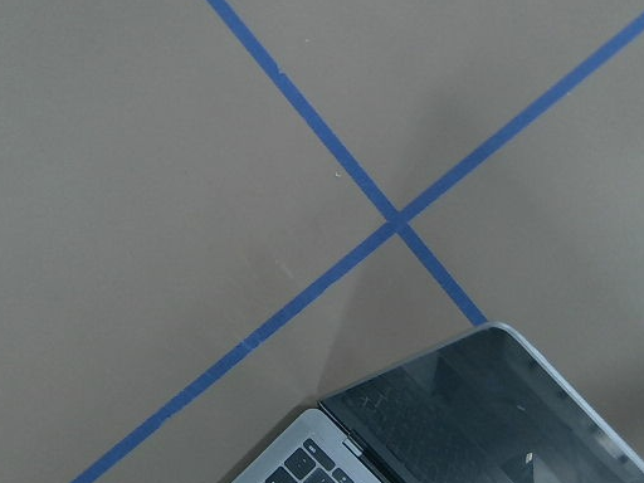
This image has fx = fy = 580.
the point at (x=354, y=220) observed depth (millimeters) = 412
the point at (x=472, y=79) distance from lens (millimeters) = 406
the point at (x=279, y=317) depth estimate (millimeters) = 415
